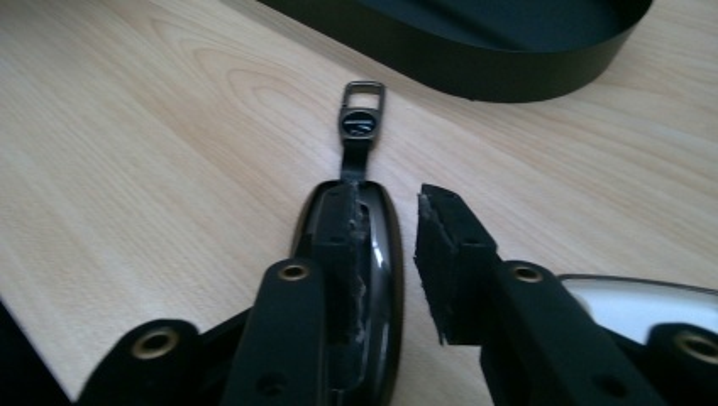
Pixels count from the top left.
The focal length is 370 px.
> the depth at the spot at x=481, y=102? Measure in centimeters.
18.6 cm
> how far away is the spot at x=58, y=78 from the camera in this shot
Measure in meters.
0.201 m
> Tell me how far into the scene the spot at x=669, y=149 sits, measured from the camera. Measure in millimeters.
168 mm
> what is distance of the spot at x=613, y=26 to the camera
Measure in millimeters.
212 mm
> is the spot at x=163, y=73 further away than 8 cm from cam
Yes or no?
Yes
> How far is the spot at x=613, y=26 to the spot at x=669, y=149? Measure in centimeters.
9.0 cm
